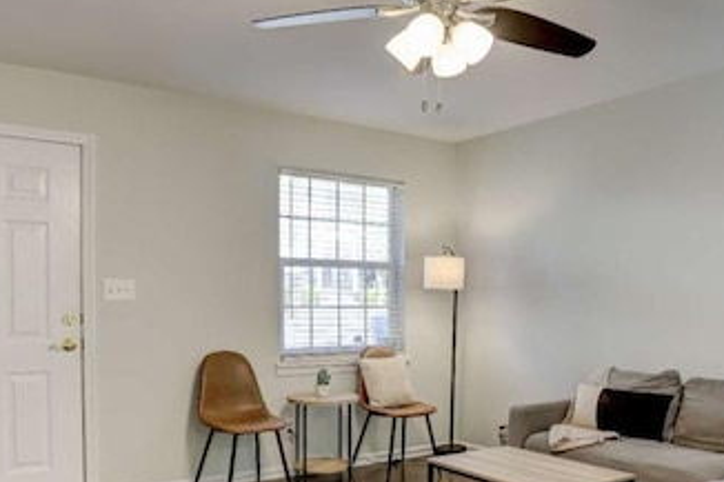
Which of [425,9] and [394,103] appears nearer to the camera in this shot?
[425,9]

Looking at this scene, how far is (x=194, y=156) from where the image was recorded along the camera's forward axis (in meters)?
4.57

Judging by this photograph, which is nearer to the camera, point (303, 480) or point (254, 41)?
point (254, 41)

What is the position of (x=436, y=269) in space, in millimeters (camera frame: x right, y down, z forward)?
(541, 214, 5028)

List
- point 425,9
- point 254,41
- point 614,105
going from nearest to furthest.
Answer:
point 425,9 → point 254,41 → point 614,105

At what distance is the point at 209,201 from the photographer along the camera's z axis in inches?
181

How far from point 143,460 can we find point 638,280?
3154mm

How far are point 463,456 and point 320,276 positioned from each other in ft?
6.60

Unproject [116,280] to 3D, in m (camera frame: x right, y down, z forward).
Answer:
(-1.39, 0.25, 4.27)

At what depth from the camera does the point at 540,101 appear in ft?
14.7

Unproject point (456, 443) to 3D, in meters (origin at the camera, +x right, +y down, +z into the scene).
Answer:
(0.75, 1.59, 5.40)

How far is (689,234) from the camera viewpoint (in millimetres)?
3914

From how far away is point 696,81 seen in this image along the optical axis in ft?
12.9

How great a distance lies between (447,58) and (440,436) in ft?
11.9

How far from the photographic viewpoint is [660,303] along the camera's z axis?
4028 mm

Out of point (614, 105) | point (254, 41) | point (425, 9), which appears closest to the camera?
point (425, 9)

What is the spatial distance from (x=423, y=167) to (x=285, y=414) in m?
2.11

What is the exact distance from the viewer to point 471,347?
542 cm

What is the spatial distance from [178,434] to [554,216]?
9.19 ft

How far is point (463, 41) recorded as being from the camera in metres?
2.32

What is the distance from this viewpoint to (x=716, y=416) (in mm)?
3360

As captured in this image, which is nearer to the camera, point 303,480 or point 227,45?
point 227,45

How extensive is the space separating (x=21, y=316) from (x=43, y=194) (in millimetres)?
675
